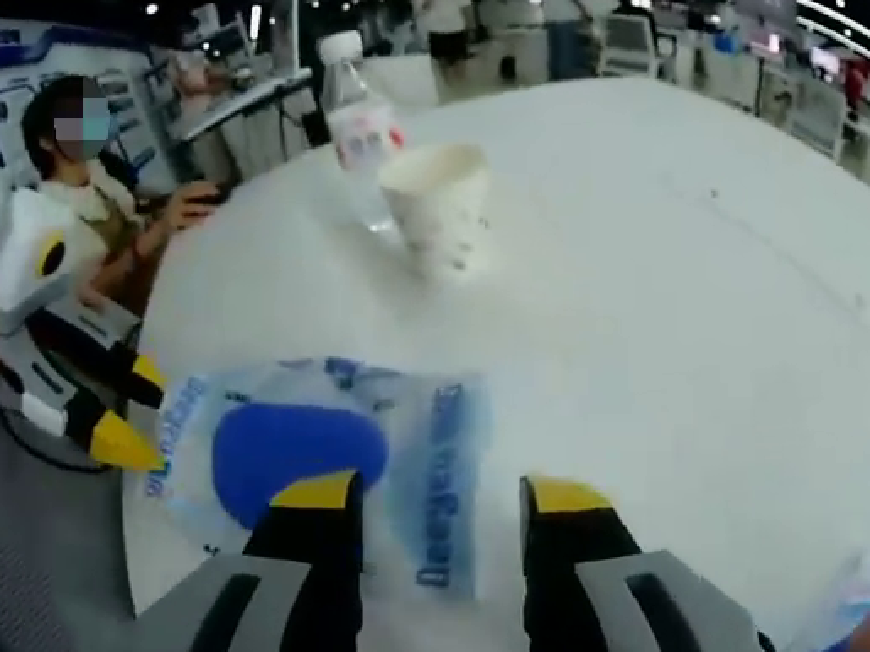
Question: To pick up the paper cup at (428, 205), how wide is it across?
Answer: 5.5 centimeters.

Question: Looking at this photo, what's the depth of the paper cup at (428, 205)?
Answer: 19.3 centimeters.

